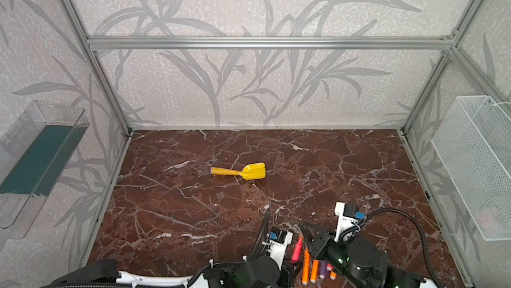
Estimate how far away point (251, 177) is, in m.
1.091
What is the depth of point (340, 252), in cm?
64.3
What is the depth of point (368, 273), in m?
0.563
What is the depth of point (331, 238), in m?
0.649
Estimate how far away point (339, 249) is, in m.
0.651
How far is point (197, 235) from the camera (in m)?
0.940
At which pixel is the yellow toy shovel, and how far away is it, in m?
(253, 171), 1.099 m
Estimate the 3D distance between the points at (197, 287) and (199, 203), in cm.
48.1
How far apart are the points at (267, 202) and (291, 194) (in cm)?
9.5
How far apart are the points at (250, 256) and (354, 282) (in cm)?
22.8
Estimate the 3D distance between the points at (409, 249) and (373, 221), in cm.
12.9
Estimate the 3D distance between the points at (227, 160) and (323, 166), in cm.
37.1
